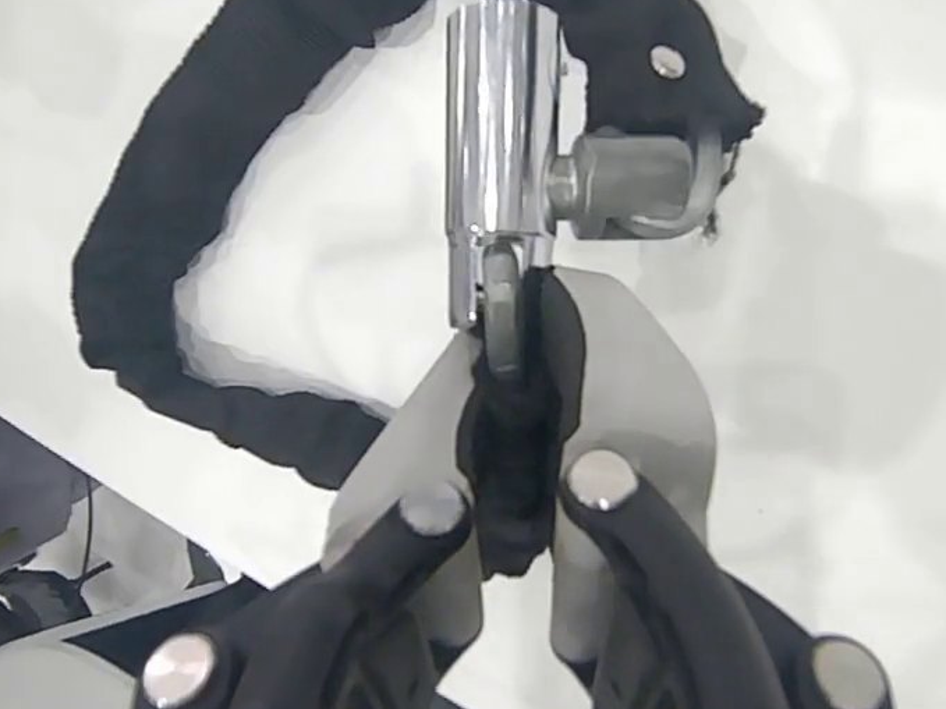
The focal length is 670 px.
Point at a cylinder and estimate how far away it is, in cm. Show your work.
Location: (500, 43)
Edges: (447, 163), (550, 165)
Size in pixels = √((550 − 447)² + (165 − 163)²) = 103 px
Actual size ≈ 1.7 cm
Distance from the camera = focal length × actual size / size in pixels = 670 × 1.7 / 103 = 11.1 cm
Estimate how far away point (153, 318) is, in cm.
23.1
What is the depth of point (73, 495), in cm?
82.1
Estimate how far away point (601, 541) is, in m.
0.078
